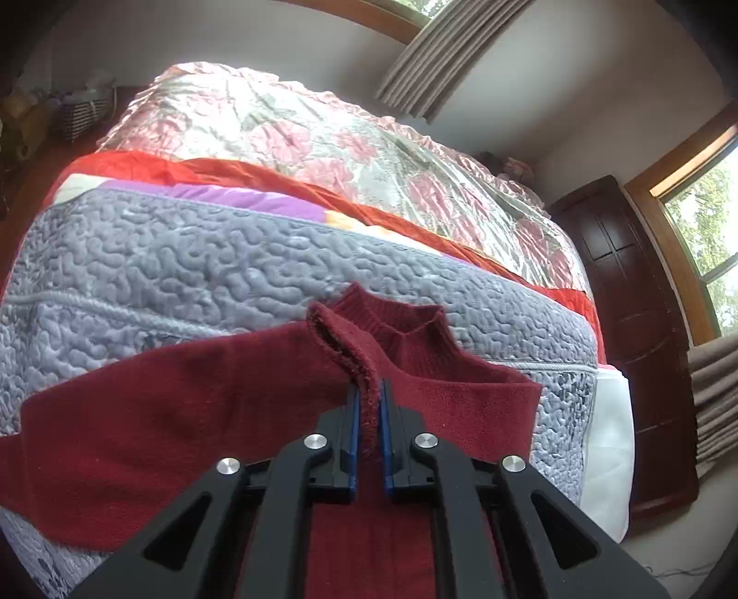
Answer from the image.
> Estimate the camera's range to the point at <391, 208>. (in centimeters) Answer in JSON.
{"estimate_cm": 74.4}
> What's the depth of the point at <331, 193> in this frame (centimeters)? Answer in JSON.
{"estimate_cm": 63.5}
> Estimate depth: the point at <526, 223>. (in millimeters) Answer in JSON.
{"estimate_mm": 1038}
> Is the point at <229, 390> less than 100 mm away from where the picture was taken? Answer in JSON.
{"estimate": false}
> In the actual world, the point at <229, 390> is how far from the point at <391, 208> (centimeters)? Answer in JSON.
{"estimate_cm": 66.2}
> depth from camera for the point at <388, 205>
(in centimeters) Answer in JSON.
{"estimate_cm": 74.4}
